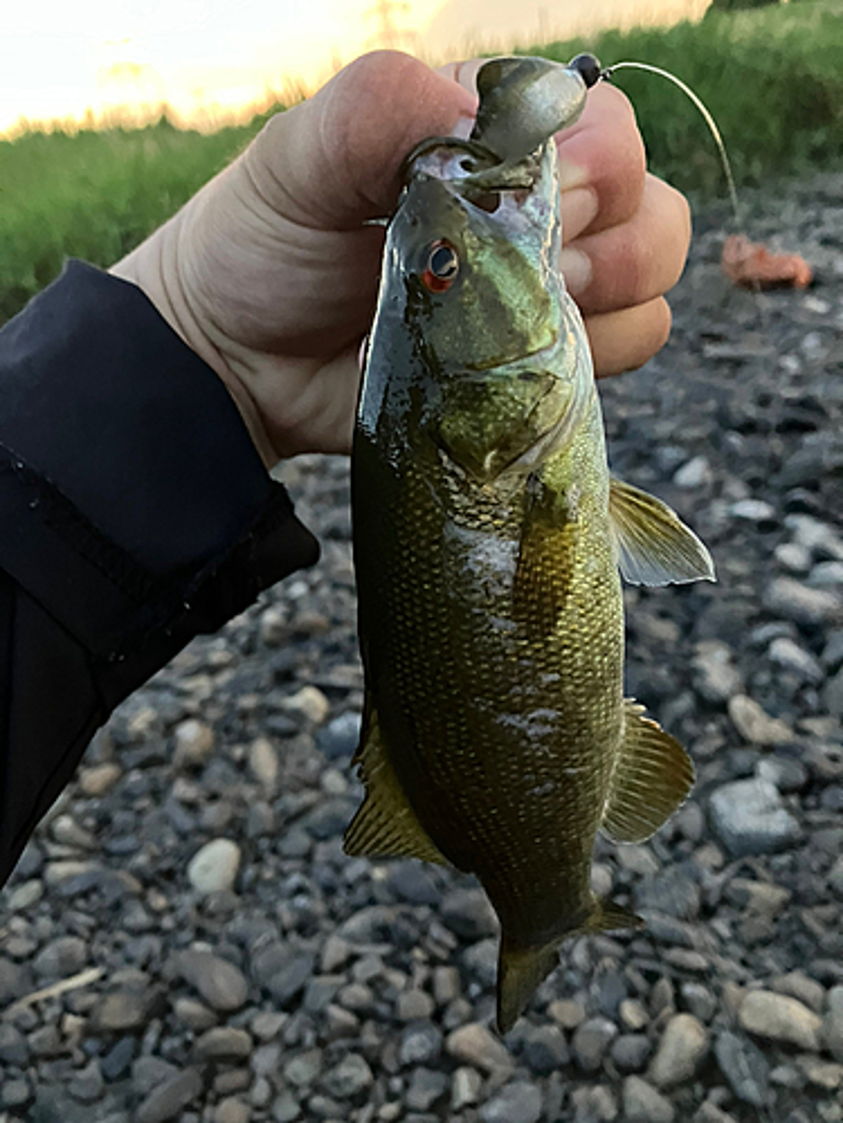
Give your best guess for how wide the rock at (751,818) is. Use meters. Return JSON. -> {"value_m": 0.051}
